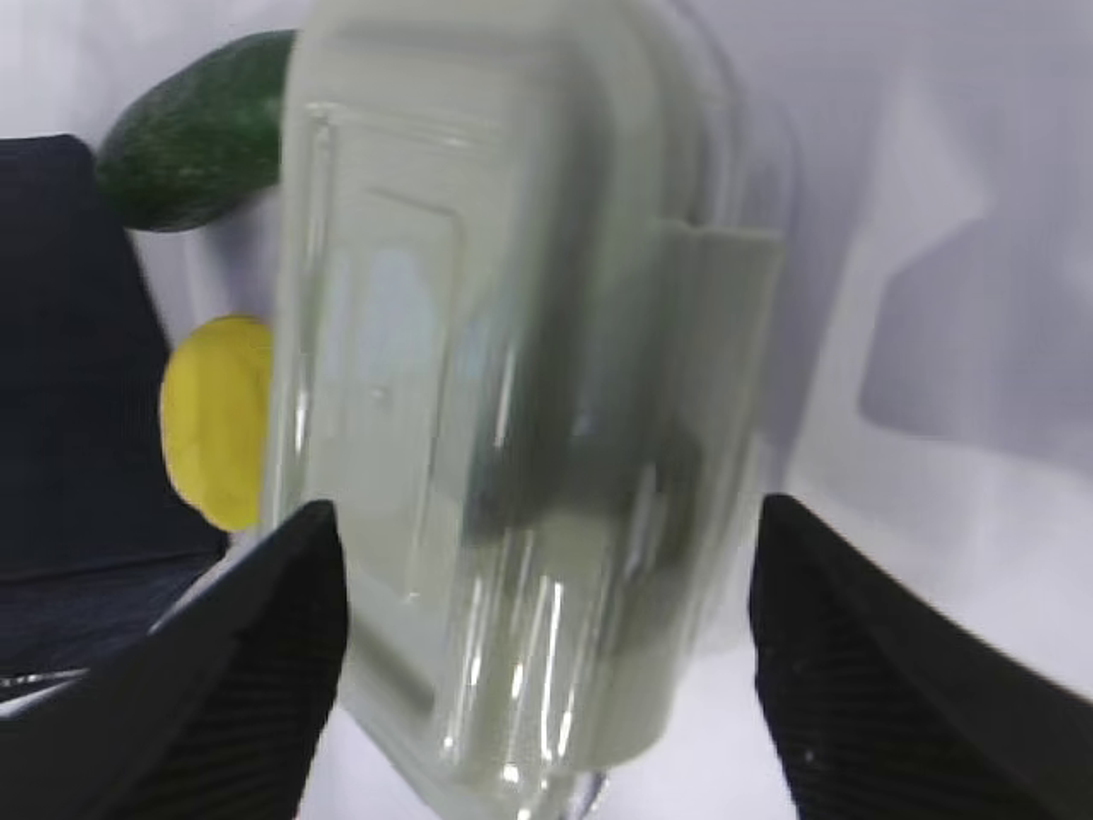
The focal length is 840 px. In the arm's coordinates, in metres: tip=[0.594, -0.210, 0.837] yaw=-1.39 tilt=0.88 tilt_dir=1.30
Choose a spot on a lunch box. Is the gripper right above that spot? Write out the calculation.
Lunch box: at (514, 393)
Going straight down, the gripper lands at: (549, 552)
Offset right in the picture ≈ -0.005 m
Offset up in the picture ≈ 0.023 m
Picture right, in the arm's axes = (cos(yaw), sin(yaw)) = (cos(-1.39), sin(-1.39)) = (0.180, -0.984)
Picture up, in the arm's axes = (-sin(yaw), cos(yaw)) = (0.984, 0.180)
Move = offset right × picture right + offset up × picture up = -0.005 × (0.180, -0.984) + 0.023 × (0.984, 0.180) = (0.022, 0.009) m
Target = tip + move = (0.594, -0.210) + (0.022, 0.009) = (0.616, -0.201) m
Distance to move = √(0.022² + 0.009²) = 0.024 m
Lined up (within 0.02 m)? 0.024 ≥ 0.02, so no
